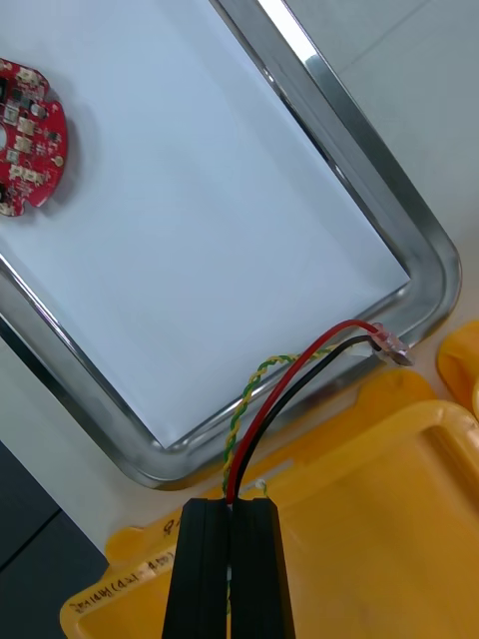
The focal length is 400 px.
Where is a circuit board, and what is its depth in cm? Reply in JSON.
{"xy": [34, 156], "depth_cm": 24.5}
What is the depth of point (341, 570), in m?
0.313
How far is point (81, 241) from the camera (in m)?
0.269
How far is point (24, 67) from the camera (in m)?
0.235
